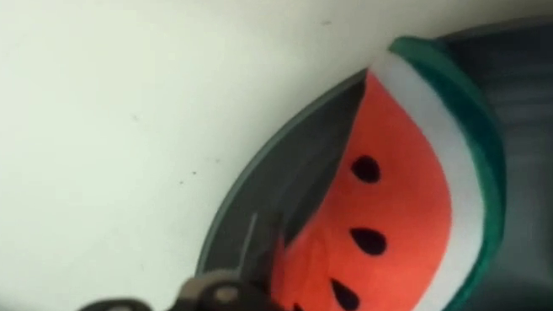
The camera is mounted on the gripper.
* **depth to the watermelon slice seen at <409, 201>:** 0.153 meters
* **camera range to the surface at <406, 108>:** 0.145 meters
* **the surface at <34, 157> depth estimate:** 0.250 meters
* **estimated 3D distance, the watermelon slice seen at <409, 201> to the surface at <34, 157>:** 0.160 meters
* **the surface at <518, 245> distance from viewpoint:** 0.208 meters
* **estimated depth of the surface at <432, 173>:** 0.148 meters
* **Distance (the surface at <406, 108>, the surface at <540, 179>):** 0.078 meters
* **distance camera to the surface at <540, 179>:** 0.197 meters
